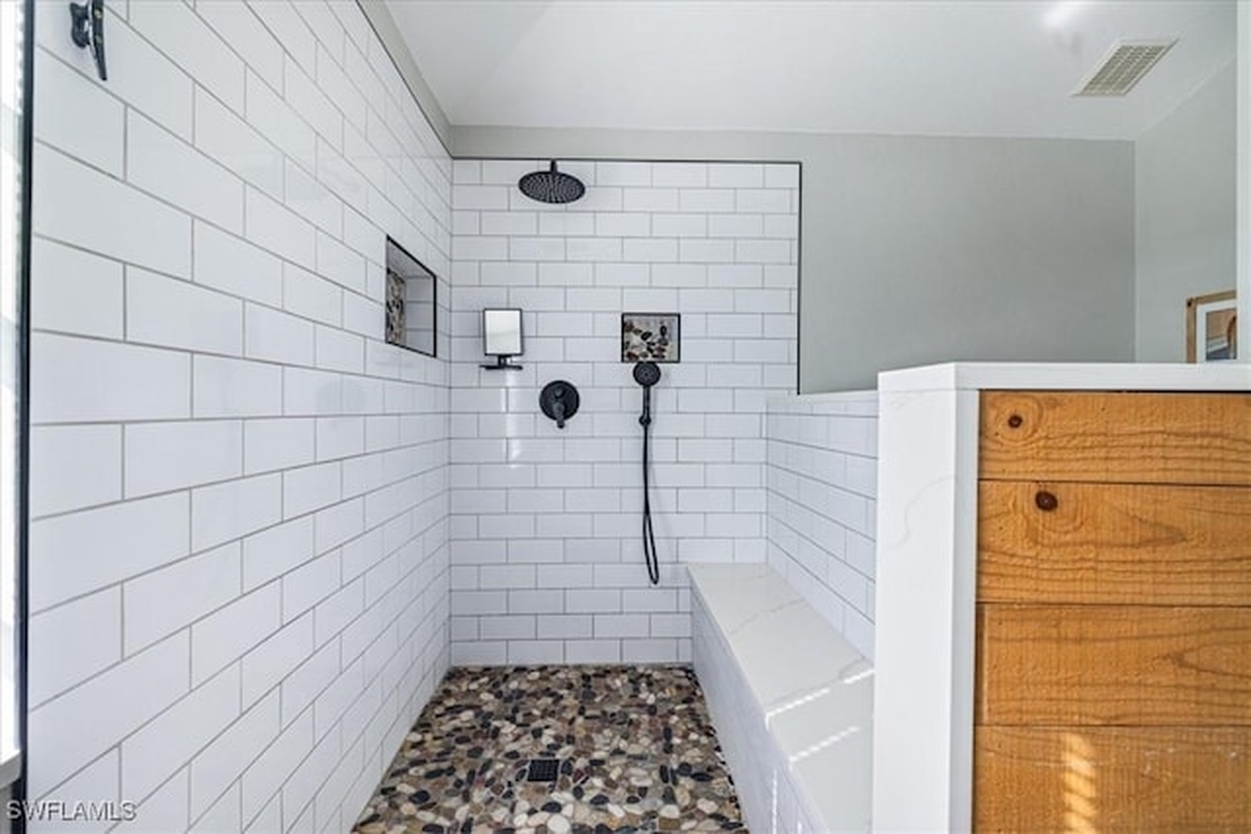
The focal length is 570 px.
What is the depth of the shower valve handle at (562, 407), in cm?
230.5
